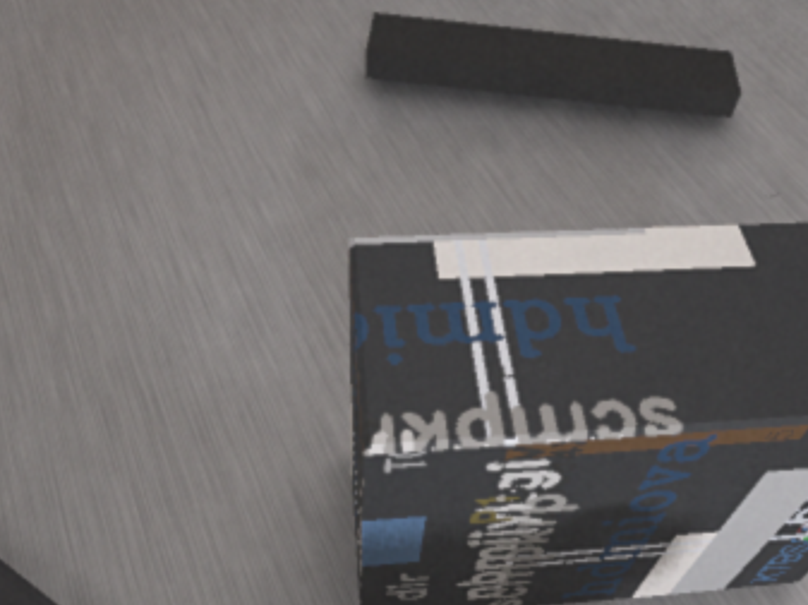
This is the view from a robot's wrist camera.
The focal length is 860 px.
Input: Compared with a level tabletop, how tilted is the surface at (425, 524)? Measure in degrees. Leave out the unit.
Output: 90
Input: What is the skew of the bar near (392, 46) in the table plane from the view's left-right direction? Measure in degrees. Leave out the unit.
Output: 5
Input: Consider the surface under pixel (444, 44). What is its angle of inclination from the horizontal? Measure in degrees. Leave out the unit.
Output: 0
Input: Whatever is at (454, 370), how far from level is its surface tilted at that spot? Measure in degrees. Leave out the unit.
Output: 0
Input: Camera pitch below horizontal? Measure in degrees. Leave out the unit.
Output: 52
